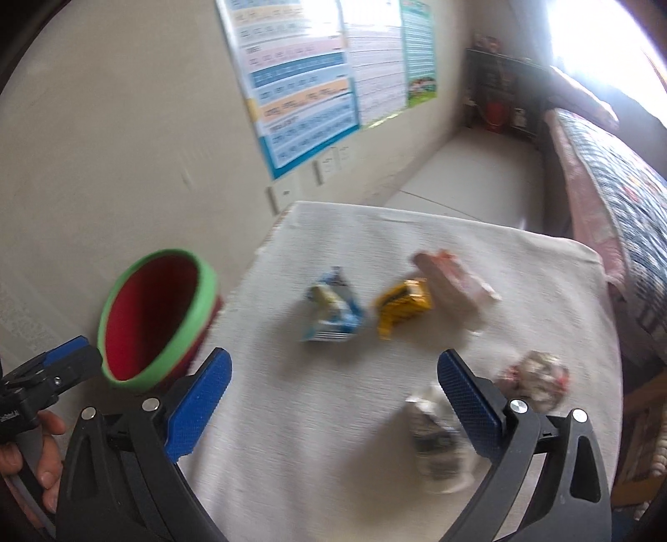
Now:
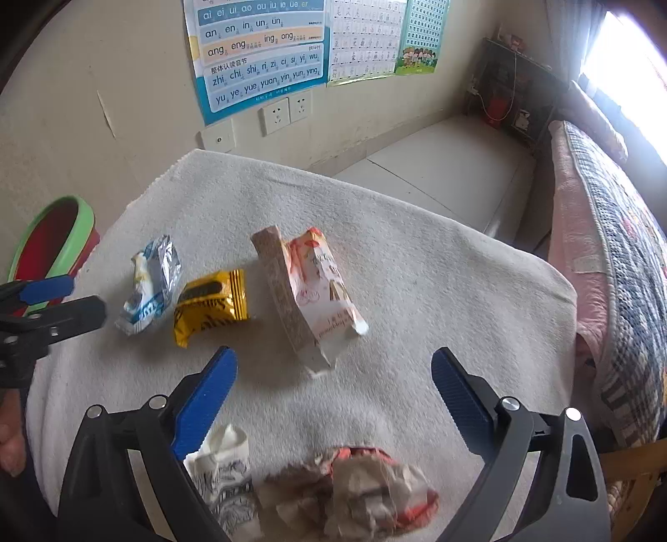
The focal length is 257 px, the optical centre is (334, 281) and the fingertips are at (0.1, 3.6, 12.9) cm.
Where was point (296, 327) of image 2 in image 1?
[461, 306]
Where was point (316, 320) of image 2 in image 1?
[476, 297]
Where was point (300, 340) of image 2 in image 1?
[464, 312]
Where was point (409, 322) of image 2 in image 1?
[510, 295]
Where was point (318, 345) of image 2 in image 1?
[478, 312]
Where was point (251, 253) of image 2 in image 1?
[402, 272]
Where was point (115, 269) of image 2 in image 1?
[272, 304]
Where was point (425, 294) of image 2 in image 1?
[512, 277]
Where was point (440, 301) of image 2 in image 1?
[521, 279]
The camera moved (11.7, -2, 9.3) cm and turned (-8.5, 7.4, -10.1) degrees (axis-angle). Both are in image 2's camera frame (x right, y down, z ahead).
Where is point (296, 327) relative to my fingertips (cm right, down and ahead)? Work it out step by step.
Match in image 1: (461, 306)
Lens distortion: too large to triangulate
Depth ≈ 15.7 cm
Right of the camera = (x − centre x) × depth ÷ focal length = (296 − 334) × 15.7 ÷ 257 = -2.3 cm
Down from the camera = (y − centre y) × depth ÷ focal length = (327 − 281) × 15.7 ÷ 257 = 2.8 cm
Offset = (right, down, depth) − fingertips = (-2.3, 2.8, 15.7) − (0.1, 3.6, 12.9) = (-2.4, -0.8, 2.8) cm
Would closing now pinch that exact spot? no
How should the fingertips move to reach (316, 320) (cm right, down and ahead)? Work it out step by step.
Match in image 1: (476, 297)
Lens distortion: too large to triangulate
Depth ≈ 15.0 cm
Right of the camera = (x − centre x) × depth ÷ focal length = (316 − 334) × 15.0 ÷ 257 = -1.1 cm
Down from the camera = (y − centre y) × depth ÷ focal length = (320 − 281) × 15.0 ÷ 257 = 2.3 cm
Offset = (right, down, depth) − fingertips = (-1.1, 2.3, 15.0) − (0.1, 3.6, 12.9) = (-1.2, -1.3, 2.1) cm
Would closing now pinch that exact spot? no
